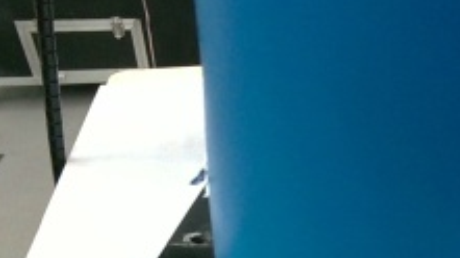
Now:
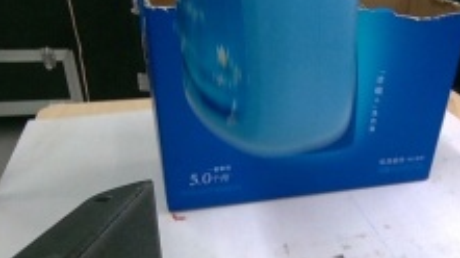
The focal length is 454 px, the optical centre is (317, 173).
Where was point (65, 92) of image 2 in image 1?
[133, 60]
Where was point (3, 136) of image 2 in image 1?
[76, 103]
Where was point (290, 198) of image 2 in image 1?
hidden
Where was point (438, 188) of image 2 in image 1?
out of view
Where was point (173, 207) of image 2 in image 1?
hidden
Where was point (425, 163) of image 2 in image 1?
out of view
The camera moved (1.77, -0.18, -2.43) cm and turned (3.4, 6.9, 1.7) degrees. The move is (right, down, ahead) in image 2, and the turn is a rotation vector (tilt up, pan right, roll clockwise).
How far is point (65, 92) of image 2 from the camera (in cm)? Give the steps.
Match in image 1: (133, 60)
Lens distortion: small
With the camera's turn undone = (133, 60) rotated by (-3.4, -6.9, -1.7) degrees = (66, 89)
Parallax in y = 89 − 92 = -3 px, too small to triangulate
Depth ≈ 172.7 cm
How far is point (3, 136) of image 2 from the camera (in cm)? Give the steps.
Match in image 1: (76, 103)
Lens distortion: small
With the camera's turn undone = (76, 103) rotated by (-3.4, -6.9, -1.7) degrees = (1, 135)
Parallax in x = 1 − 3 = -2 px, too small to triangulate
Depth ≈ 178.6 cm
